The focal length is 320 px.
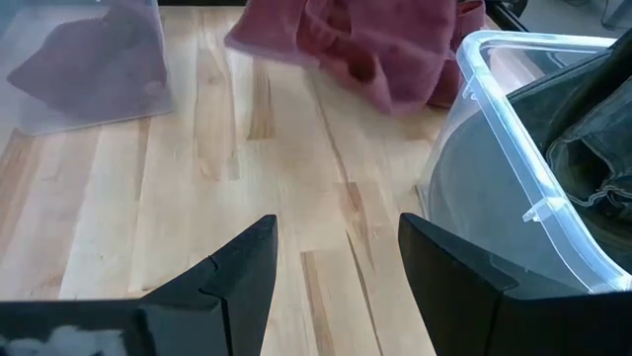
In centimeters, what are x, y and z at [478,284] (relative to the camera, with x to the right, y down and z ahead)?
(3.3, 2.1, 6.4)

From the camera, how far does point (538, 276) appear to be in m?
0.065

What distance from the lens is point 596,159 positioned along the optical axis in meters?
0.250

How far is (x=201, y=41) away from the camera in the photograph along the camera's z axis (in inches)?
16.94

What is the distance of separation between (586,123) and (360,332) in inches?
8.83

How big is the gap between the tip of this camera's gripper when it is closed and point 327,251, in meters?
0.169

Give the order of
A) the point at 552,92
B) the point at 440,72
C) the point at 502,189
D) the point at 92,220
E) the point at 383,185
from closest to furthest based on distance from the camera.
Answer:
the point at 502,189 < the point at 552,92 < the point at 92,220 < the point at 383,185 < the point at 440,72

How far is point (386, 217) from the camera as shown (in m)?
0.299

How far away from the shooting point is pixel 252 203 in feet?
0.960

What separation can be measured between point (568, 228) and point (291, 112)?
0.286m

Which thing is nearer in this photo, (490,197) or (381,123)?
(490,197)

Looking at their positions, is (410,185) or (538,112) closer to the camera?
(538,112)

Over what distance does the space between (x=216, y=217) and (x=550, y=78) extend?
0.276 metres

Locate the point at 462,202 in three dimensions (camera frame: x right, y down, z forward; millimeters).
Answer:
(116, 19, 250)

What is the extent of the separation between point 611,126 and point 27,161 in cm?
48.9

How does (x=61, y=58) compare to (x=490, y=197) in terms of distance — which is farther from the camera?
(x=61, y=58)

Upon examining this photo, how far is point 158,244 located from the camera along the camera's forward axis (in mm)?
261

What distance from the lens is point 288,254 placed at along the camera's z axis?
26.7 centimetres

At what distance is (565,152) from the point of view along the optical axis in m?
0.251

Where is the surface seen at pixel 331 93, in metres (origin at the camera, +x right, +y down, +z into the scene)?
(0.021, -0.103, 0.395)

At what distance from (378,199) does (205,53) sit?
0.954ft

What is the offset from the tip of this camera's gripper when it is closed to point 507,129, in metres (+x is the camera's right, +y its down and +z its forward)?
(0.090, -0.044, 0.058)

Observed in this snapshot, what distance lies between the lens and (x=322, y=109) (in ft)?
1.234

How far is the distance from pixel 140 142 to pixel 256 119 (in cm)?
11.8

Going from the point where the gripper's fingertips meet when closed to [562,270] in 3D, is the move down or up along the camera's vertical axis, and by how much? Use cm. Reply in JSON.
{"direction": "down", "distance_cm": 2.5}

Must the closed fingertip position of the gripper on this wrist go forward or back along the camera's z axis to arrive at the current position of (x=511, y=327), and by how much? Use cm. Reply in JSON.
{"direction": "back", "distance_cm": 5.3}

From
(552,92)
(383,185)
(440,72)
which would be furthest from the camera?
(440,72)
